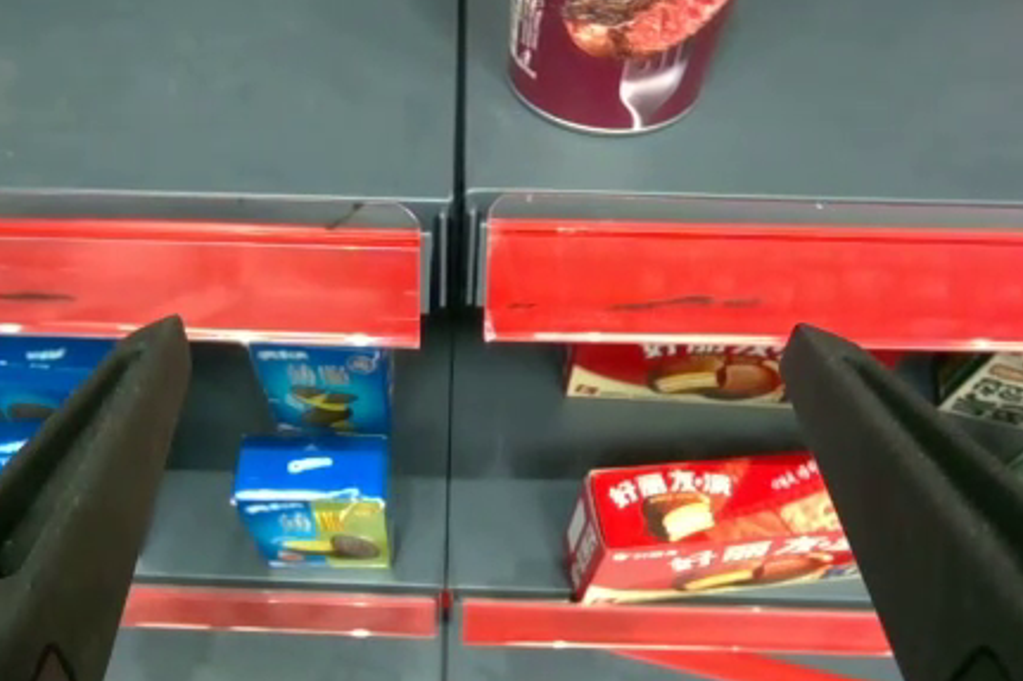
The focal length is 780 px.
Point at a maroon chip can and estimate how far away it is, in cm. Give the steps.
Position in the image: (620, 3)
Edges: (511, 37), (715, 37)
Span in pixels = 715 − 511 = 204 px
Real span ≈ 6.2 cm
Depth = focal length × real span / span in pixels = 780 × 6.2 / 204 = 23.7 cm
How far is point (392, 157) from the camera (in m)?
0.25
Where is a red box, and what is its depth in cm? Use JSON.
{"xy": [684, 527], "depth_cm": 49.5}
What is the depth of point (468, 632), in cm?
59.5
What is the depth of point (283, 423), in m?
0.61
